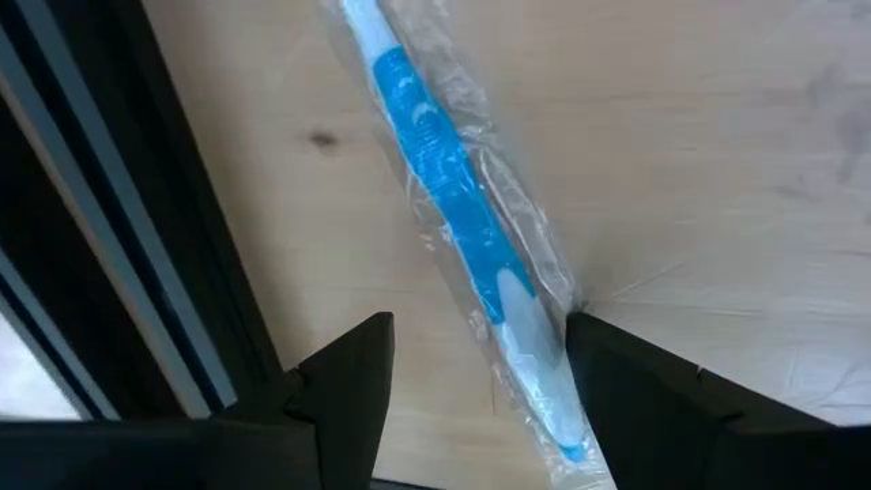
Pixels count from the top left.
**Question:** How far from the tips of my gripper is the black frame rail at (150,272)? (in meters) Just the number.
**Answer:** 0.090

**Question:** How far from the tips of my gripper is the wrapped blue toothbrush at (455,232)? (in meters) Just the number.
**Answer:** 0.025

